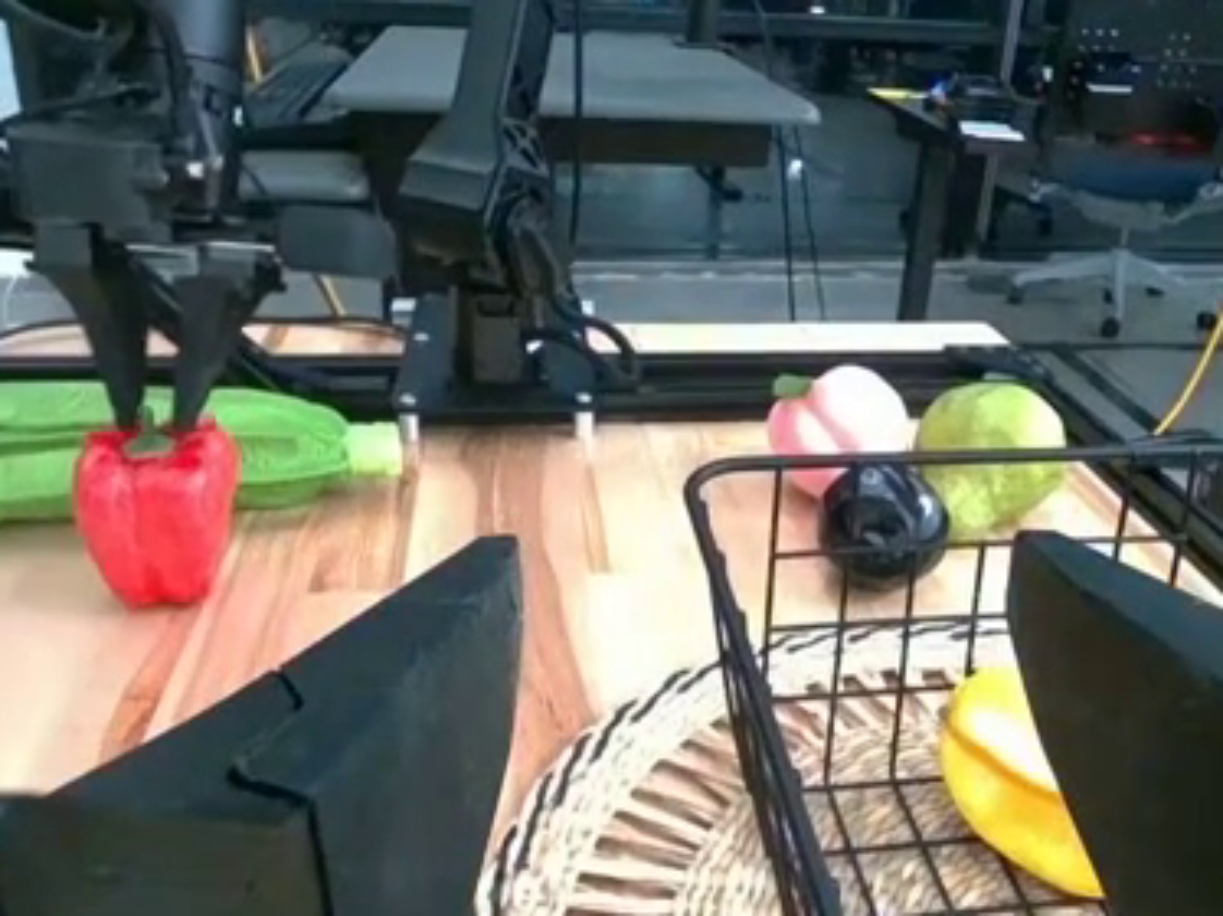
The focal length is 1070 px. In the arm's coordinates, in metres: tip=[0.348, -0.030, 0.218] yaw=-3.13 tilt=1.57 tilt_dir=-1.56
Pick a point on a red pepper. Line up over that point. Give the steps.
Red pepper: at (155, 508)
Where the gripper would land: below the image
Gap right in the image ≈ -0.217 m
Gap up in the image ≈ 0.297 m
Image right, in the arm's axes = (cos(yaw), sin(yaw)) = (cos(-3.13), sin(-3.13)) = (-1.000, -0.012)
Image up, in the arm's axes = (-sin(yaw), cos(yaw)) = (0.012, -1.000)
Move = gap right × image right + gap up × image up = -0.217 × (-1.000, -0.012) + 0.297 × (0.012, -1.000) = (0.221, -0.294) m
Target = tip + move = (0.348, -0.030) + (0.221, -0.294) = (0.569, -0.324) m
Distance to move = √(0.221² + (-0.294)²) = 0.368 m
Lined up to begin with (within 0.02 m)? 0.368 ≥ 0.02, so no
